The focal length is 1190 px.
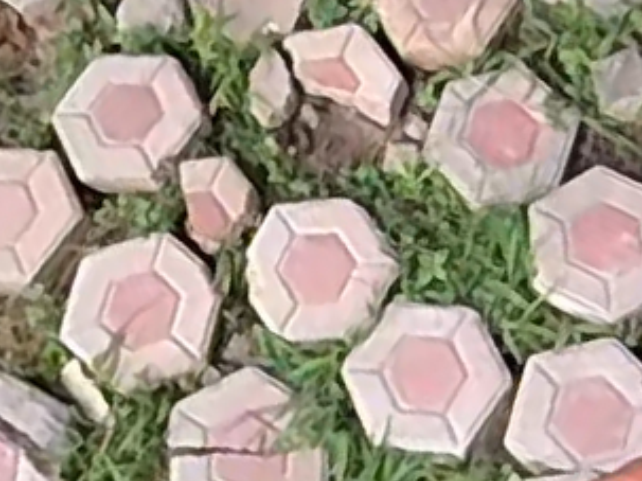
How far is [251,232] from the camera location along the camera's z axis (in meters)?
1.672

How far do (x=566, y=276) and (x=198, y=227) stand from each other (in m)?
0.511

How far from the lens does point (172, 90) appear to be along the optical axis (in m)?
1.701

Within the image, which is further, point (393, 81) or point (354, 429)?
point (393, 81)

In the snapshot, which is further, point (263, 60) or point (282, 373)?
point (263, 60)

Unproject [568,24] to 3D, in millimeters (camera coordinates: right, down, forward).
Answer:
(360, -314, 1690)

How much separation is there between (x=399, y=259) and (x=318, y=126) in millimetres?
260

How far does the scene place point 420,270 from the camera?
160.7cm

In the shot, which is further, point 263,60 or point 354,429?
point 263,60

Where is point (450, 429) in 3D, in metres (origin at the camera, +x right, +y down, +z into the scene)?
(0.166, 0.241, 1.522)

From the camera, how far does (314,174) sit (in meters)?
1.712

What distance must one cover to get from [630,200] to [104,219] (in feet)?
2.380

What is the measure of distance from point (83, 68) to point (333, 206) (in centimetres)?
41.1

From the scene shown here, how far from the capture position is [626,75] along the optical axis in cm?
166.8

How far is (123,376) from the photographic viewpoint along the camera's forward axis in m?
1.597

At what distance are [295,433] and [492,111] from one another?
52.4cm

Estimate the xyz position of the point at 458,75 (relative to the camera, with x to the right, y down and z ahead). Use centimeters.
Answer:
(20.0, -23.9, 170.2)

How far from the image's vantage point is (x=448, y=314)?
158.0 cm

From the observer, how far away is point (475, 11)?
1712 millimetres

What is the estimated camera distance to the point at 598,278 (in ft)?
5.129

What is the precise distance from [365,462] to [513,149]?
476mm
